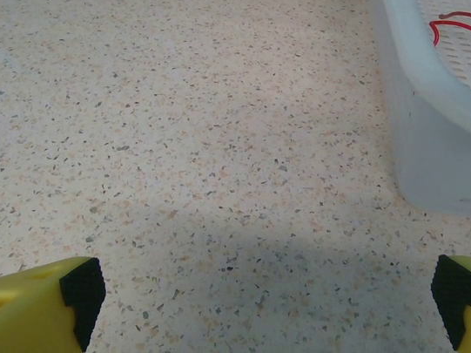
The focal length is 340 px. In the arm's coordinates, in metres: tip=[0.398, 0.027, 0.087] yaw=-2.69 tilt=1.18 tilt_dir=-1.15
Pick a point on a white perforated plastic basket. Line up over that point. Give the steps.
White perforated plastic basket: pixel (467, 150)
Going straight down, the gripper lands at: (255, 338)
Error right in the picture ≈ 0.069 m
Error up in the picture ≈ 0.042 m
Picture right, in the arm's axes = (cos(yaw), sin(yaw)) = (cos(-2.69), sin(-2.69)) = (-0.900, -0.436)
Picture up, in the arm's axes = (-sin(yaw), cos(yaw)) = (0.436, -0.900)
Move = error right * picture right + error up * picture up = 0.069 * (-0.900, -0.436) + 0.042 * (0.436, -0.900) = (-0.044, -0.068) m
Goal = tip + move = (0.398, 0.027) + (-0.044, -0.068) = (0.354, -0.041) m
Length of the move = sqrt((-0.044)^2 + (-0.068)^2) = 0.081 m
Lined up already (within 0.02 m)? 0.081 >= 0.02, so no
